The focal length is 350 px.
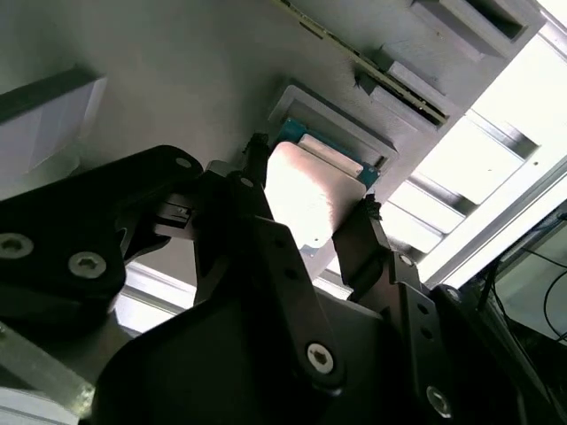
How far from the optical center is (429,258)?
8.30 inches

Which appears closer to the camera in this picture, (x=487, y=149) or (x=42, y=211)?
(x=42, y=211)

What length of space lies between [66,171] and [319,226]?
12.9 cm

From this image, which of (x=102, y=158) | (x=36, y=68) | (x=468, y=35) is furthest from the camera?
(x=102, y=158)

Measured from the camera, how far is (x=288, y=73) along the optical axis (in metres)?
0.15

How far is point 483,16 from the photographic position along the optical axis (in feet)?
0.38

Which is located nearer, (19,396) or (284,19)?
(284,19)

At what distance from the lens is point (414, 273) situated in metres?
0.12

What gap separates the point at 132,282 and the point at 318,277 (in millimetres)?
119

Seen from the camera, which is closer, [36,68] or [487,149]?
[36,68]

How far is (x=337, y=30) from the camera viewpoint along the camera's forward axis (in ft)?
0.46

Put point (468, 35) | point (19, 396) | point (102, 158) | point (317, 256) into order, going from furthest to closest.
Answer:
point (19, 396) → point (317, 256) → point (102, 158) → point (468, 35)

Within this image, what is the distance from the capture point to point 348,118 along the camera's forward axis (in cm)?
15.1

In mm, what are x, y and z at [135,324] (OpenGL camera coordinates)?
(-103, -80, -246)

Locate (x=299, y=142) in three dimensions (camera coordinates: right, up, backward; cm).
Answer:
(0.7, 2.6, -13.3)

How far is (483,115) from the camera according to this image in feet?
0.54

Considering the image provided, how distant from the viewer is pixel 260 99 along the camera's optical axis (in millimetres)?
154

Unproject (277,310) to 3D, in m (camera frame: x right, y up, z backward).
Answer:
(-0.001, -0.019, -0.068)

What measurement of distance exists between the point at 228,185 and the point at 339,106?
0.246 feet

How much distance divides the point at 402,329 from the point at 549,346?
1.78 metres

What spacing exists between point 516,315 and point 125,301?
1433 millimetres

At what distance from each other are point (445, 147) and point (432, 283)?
0.303 ft

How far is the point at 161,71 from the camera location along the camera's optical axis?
14.9 cm
